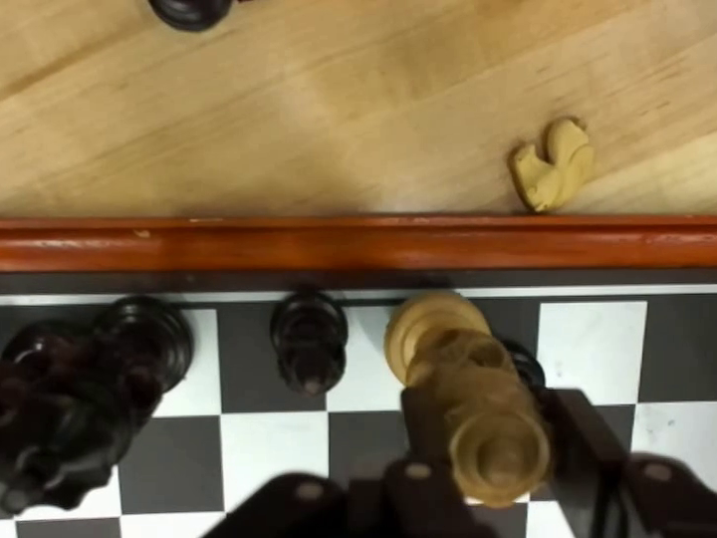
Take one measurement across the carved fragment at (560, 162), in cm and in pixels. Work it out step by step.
Physical size ≈ 3.1 cm
Edges: (518, 193), (589, 142)
Size in pixels = sqrt((589 - 518)^2 + (193 - 142)^2) = 87 px
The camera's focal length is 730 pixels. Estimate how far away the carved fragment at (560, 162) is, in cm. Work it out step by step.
Depth = focal length * physical size / size in pixels = 730 * 3.1 / 87 = 26.0 cm
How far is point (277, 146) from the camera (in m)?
0.269
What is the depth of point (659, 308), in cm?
27.3
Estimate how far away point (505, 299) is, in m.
0.267
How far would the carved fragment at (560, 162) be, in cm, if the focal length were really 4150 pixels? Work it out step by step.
Depth = focal length * physical size / size in pixels = 4150 * 3.1 / 87 = 147.9 cm
